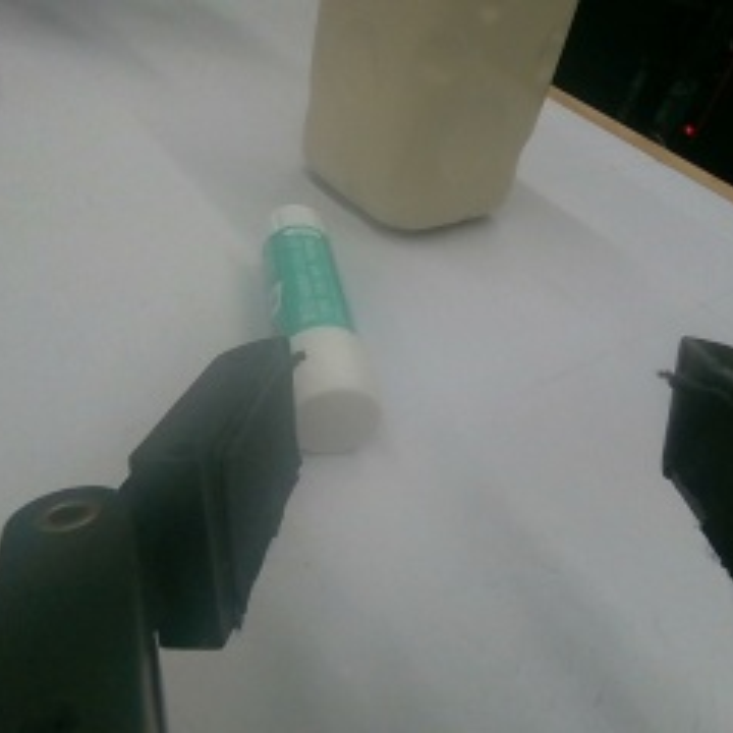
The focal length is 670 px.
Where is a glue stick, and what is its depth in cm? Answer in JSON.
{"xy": [337, 407], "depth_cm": 17.3}
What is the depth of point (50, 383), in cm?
17.8
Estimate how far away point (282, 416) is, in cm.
9.3
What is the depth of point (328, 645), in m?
0.142
